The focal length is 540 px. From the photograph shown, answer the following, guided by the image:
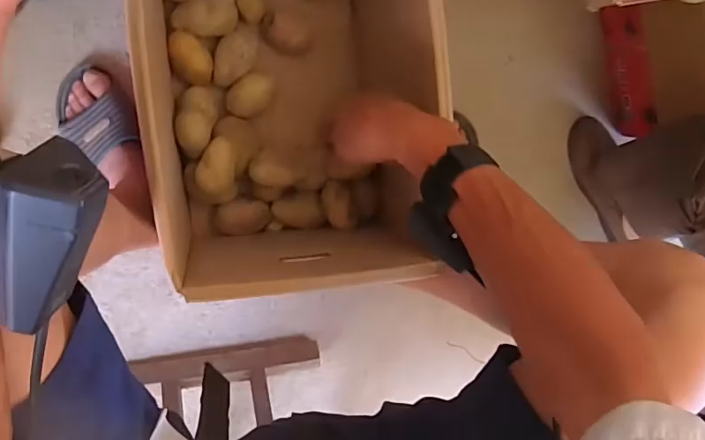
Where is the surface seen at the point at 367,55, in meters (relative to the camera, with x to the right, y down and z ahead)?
(0.023, -0.212, 0.678)

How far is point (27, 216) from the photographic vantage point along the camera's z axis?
0.139 metres

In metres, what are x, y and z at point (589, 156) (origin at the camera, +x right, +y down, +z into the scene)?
(0.380, -0.107, 0.805)

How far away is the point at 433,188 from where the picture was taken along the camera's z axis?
410 mm

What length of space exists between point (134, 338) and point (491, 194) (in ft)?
1.820

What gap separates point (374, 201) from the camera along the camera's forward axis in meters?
0.704

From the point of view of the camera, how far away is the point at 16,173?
0.137m

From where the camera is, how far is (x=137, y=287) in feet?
2.256

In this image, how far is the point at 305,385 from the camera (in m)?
0.766

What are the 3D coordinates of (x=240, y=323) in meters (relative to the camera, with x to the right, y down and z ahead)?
(-0.158, 0.146, 0.749)

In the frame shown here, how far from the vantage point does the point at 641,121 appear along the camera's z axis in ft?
2.504

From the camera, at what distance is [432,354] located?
2.666 feet

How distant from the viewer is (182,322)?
2.367 ft
